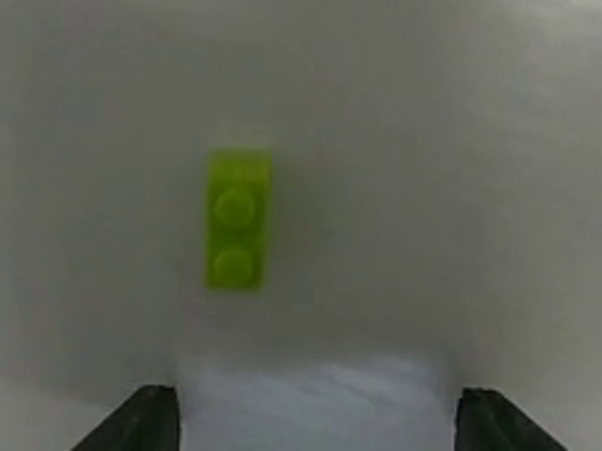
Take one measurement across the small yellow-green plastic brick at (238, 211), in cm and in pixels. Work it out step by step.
Physical span: about 1.8 cm
Edge pixels: (238, 151), (238, 288)
Span in pixels = 288 - 151 = 137 px
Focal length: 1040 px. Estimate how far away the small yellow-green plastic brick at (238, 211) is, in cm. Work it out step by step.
Distance from the camera = focal length * physical span / span in pixels = 1040 * 1.8 / 137 = 13.7 cm
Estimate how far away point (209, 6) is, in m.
0.127
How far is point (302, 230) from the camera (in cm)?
14.0
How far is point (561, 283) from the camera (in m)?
0.144
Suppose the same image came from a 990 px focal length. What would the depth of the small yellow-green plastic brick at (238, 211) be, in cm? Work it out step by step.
Distance from the camera = focal length * physical span / span in pixels = 990 * 1.8 / 137 = 13.0 cm
